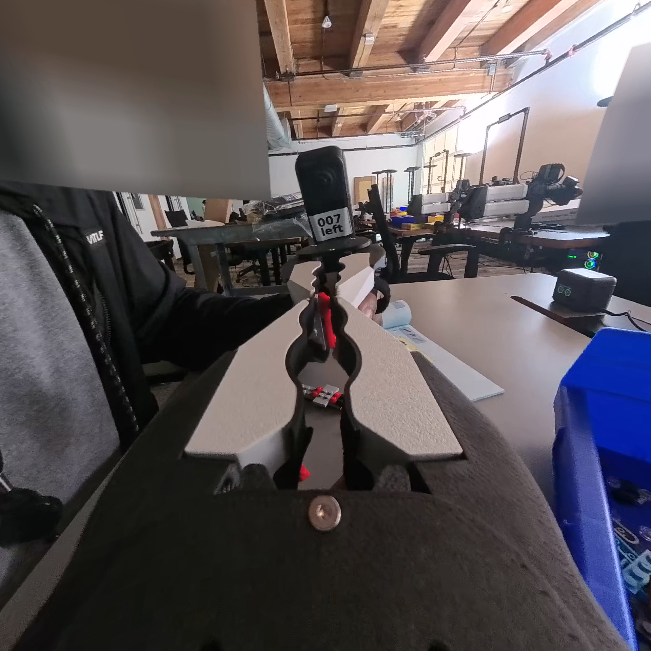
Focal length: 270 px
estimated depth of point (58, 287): 0.221 m
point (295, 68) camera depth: 4.723 m
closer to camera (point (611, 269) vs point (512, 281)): Point (512, 281)
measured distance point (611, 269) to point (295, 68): 5.829 m
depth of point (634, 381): 0.205 m
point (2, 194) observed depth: 0.195 m
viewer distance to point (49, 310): 0.214 m
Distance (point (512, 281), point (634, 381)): 0.518 m
